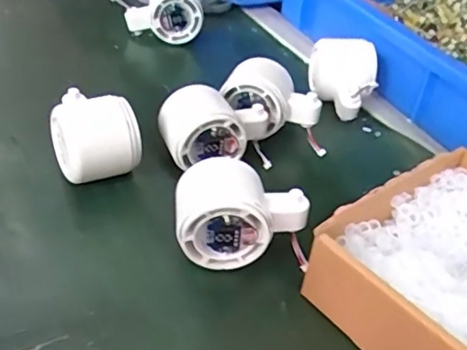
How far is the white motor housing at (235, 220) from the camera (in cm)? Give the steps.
Edge pixels: (175, 211), (309, 211)
True span: about 8.8 cm
Span in the image = 309 - 175 = 134 px
Focal length: about 540 px
Distance = focal length * true span / span in the image = 540 * 8.8 / 134 = 35.5 cm
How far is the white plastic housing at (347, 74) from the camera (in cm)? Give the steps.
Edge pixels: (343, 38), (343, 121)
True span: about 7.9 cm
Span in the image = 121 - 38 = 83 px
Distance = focal length * true span / span in the image = 540 * 7.9 / 83 = 51.4 cm
